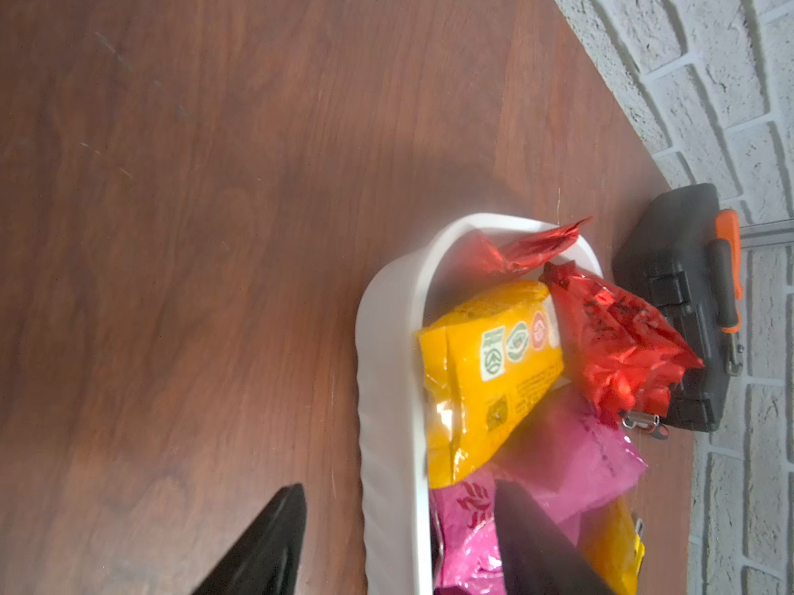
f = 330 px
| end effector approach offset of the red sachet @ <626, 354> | 0.069 m |
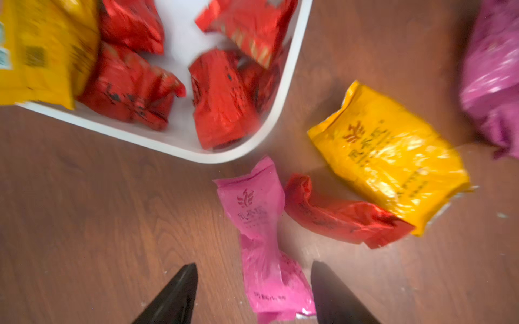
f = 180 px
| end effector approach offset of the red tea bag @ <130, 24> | 0.125 m |
